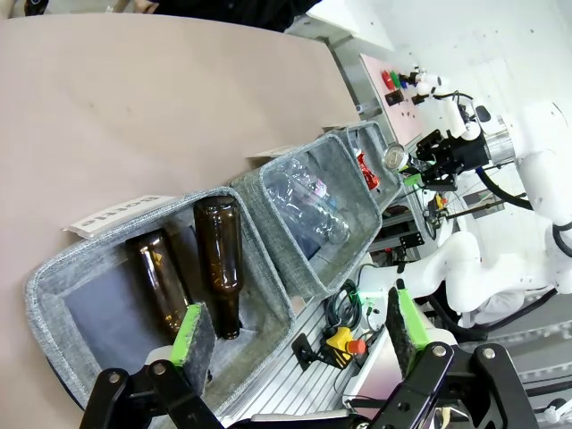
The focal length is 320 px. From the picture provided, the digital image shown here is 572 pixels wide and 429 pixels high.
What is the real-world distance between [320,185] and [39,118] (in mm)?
553

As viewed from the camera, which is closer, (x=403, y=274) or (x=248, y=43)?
(x=248, y=43)

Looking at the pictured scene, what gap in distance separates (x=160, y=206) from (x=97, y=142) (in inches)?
5.21

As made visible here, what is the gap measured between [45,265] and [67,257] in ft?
0.076

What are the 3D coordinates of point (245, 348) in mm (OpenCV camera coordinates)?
(-59, 186, 442)

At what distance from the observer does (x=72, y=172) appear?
1.052 feet

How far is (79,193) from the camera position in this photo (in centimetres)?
32.5

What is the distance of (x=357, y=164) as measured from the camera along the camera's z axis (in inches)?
26.48

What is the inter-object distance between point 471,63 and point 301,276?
360.3 centimetres

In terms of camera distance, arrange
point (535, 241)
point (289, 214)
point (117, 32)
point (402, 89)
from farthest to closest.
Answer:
point (535, 241)
point (402, 89)
point (289, 214)
point (117, 32)

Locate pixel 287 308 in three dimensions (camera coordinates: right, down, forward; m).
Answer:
(0.001, 0.124, 0.438)

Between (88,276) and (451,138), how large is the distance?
23.67 inches

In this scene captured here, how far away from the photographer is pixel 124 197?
37.1 cm

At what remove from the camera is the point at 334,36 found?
334.8 cm

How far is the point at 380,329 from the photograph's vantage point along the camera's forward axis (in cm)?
102.0

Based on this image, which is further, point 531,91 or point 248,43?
point 531,91

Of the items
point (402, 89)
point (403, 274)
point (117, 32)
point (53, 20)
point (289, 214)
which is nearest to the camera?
point (53, 20)

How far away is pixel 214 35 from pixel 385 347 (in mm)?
1009

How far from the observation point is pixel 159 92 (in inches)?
17.49

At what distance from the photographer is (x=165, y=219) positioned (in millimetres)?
396

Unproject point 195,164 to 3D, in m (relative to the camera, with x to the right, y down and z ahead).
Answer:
(-0.137, -0.082, 0.471)

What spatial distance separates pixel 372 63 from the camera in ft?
6.493
